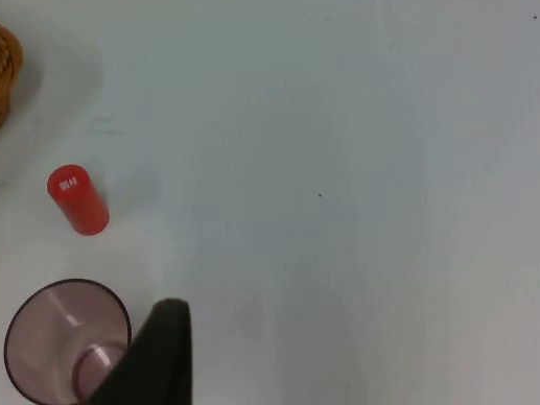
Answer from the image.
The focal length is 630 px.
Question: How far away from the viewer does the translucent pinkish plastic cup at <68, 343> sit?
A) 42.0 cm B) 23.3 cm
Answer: A

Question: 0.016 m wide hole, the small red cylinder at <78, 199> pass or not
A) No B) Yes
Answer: A

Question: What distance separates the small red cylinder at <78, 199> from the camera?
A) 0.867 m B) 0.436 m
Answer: B

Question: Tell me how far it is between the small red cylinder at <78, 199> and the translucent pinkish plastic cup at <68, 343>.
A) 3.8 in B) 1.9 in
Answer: A

